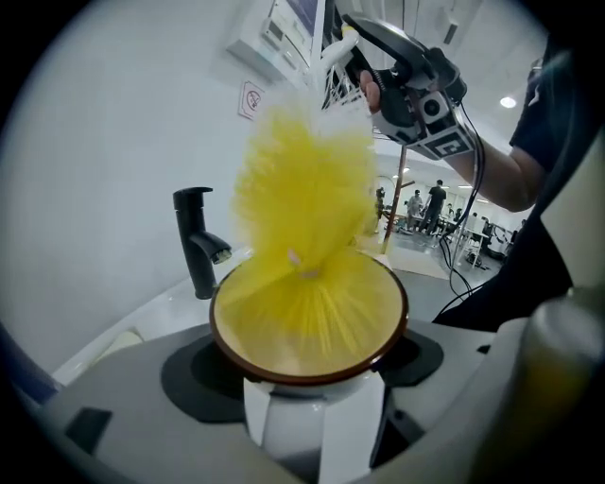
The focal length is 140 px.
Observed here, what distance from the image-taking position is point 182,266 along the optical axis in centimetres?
24.5

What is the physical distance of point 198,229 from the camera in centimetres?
17.6

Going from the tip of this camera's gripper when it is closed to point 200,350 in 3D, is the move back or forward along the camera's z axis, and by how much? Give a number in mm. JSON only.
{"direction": "back", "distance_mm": 59}

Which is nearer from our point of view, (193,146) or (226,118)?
(193,146)

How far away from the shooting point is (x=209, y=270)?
0.208 meters

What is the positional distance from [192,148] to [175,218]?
14.3 centimetres

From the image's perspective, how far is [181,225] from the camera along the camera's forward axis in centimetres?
16.2

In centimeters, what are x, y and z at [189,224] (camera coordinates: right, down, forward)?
(-15.9, -2.6, 16.5)

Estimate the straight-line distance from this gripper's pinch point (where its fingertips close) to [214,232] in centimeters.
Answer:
31.1

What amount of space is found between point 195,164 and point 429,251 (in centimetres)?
340.0

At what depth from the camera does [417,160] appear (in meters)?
2.959

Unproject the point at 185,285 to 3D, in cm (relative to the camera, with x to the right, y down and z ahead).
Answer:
(-23.6, 8.4, 22.8)

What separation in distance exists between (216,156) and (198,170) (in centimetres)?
5.5

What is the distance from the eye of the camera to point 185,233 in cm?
16.7

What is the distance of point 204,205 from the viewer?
27.1cm

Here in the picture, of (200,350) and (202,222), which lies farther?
(202,222)

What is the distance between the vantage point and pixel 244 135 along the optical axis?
310mm

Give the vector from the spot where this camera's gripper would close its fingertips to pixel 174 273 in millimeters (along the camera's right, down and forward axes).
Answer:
(-274, 9, 118)

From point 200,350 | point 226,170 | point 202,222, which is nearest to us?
point 200,350

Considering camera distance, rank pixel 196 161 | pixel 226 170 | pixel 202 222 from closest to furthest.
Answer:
1. pixel 202 222
2. pixel 196 161
3. pixel 226 170

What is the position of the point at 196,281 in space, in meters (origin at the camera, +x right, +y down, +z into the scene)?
(-0.180, 0.064, 0.199)

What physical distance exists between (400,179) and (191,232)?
3.250 ft

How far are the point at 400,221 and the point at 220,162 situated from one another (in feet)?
13.067

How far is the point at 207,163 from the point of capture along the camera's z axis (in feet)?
0.816

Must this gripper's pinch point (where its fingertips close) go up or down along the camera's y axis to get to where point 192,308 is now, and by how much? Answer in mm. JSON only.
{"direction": "down", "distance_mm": 56}

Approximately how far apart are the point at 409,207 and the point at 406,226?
1.601ft

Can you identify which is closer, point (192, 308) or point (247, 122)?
point (192, 308)
